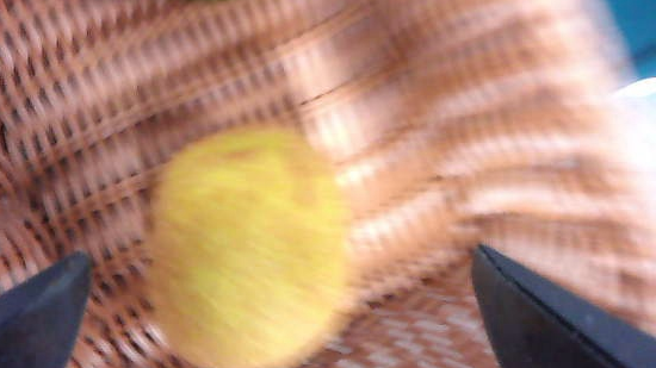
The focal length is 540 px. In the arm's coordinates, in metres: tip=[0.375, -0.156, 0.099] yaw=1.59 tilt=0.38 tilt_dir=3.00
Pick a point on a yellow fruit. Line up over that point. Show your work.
Yellow fruit: pixel (247, 251)
Spot straight below the gripper: (284, 252)
Offset right in the image ≈ -0.009 m
Offset up in the image ≈ 0.000 m
Image right, in the arm's axes = (cos(yaw), sin(yaw)) = (cos(1.59), sin(1.59)) = (-0.019, 1.000)
Image up, in the arm's axes = (-sin(yaw), cos(yaw)) = (-1.000, -0.019)
Move = offset right × image right + offset up × image up = -0.009 × (-0.019, 1.000) + 0.000 × (-1.000, -0.019) = (0.000, -0.009) m
New position = tip + move = (0.375, -0.156) + (0.000, -0.009) = (0.375, -0.165) m
Distance to move = √(0.000² + (-0.009)²) = 0.009 m
Already lined up (within 0.02 m)? 0.009 < 0.02, so yes
